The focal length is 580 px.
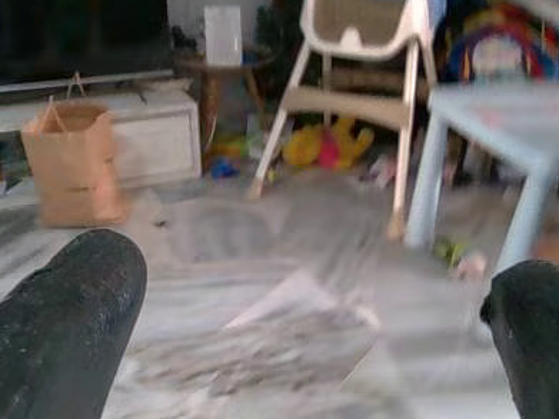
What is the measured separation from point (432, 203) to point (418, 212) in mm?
46

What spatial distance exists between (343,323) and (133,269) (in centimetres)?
131.4

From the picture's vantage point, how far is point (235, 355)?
127.1 centimetres

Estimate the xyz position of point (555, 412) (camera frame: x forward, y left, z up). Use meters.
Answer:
(0.081, -0.039, -0.029)

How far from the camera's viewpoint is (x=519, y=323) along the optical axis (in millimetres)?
92

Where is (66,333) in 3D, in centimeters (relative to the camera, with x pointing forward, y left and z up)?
(7.0, 2.6, -1.5)

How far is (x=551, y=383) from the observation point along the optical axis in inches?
3.19

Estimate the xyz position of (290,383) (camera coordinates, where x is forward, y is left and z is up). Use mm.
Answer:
(1197, -24, -367)

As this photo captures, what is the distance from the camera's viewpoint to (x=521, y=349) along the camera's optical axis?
0.298ft

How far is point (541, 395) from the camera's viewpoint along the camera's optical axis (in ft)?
0.276

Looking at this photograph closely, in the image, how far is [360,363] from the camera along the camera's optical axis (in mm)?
1257

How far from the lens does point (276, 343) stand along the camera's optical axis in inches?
51.56

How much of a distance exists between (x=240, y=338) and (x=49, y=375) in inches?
51.03

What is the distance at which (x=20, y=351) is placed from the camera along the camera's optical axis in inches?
2.41

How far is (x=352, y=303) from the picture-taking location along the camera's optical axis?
145.3 centimetres

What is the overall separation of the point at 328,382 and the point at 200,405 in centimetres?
27.0
